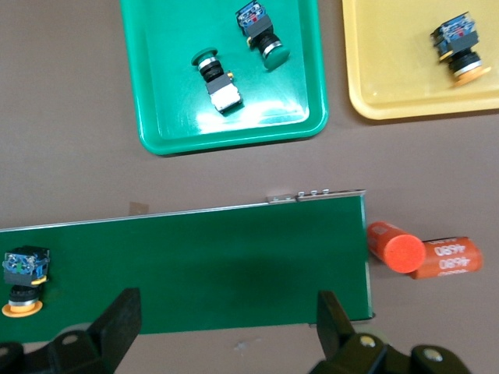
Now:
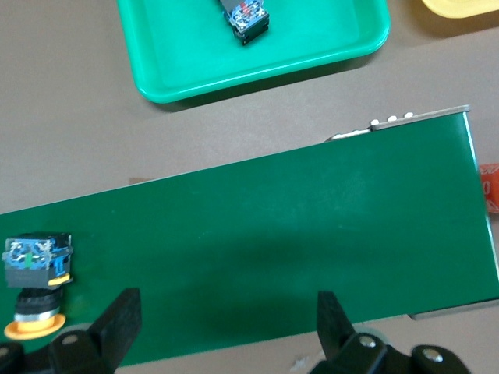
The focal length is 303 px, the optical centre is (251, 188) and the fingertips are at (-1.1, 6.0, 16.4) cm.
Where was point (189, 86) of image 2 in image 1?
[179, 142]
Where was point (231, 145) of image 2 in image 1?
[207, 187]
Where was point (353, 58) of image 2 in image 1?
[299, 137]
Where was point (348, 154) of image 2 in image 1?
[279, 215]
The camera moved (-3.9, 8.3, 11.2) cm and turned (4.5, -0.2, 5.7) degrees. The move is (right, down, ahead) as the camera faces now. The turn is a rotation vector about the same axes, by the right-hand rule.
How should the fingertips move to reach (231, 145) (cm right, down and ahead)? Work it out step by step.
Match in image 1: (207, 187)
Lens distortion: small
With the camera's turn undone = (207, 187) rotated by (-4.5, 0.2, -5.7) degrees = (209, 215)
Parallax in y = 215 - 145 = 70 px
Pixels from centre = 215 - 188 = 27 px
Depth = (focal length * move down - pixels from centre * move ahead) / parallax = (303 * 8.3 - 27 * 11.2) / 70 = (2514.9 - 302.4) / 70 = 2212.5 / 70 = 31.6 cm
Right of the camera = (x - centre x) * depth / focal length = (231 - 251) * 31.6 / 303 = -2.1 cm
Down from the camera = (y - centre y) * depth / focal length = (145 - 188) * 31.6 / 303 = -4.5 cm
From the fingertips = (right, down, depth) - fingertips = (-2.1, -4.5, 31.6) - (-1.1, 6.0, 16.4) = (-1.0, -10.5, 15.2) cm
Between the fingers? no
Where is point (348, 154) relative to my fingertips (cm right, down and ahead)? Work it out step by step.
Match in image 1: (279, 215)
Lens distortion: small
With the camera's turn undone = (279, 215) rotated by (-4.5, 0.2, -5.7) degrees = (284, 236)
Parallax in y = 236 - 154 = 82 px
Pixels from centre = 236 - 188 = 48 px
Depth = (focal length * move down - pixels from centre * move ahead) / parallax = (303 * 8.3 - 48 * 11.2) / 82 = (2514.9 - 537.6) / 82 = 1977.3 / 82 = 24.1 cm
Right of the camera = (x - centre x) * depth / focal length = (348 - 251) * 24.1 / 303 = 7.7 cm
Down from the camera = (y - centre y) * depth / focal length = (154 - 188) * 24.1 / 303 = -2.7 cm
From the fingertips = (right, down, depth) - fingertips = (7.7, -2.7, 24.1) - (-1.1, 6.0, 16.4) = (8.8, -8.7, 7.7) cm
Between the fingers? no
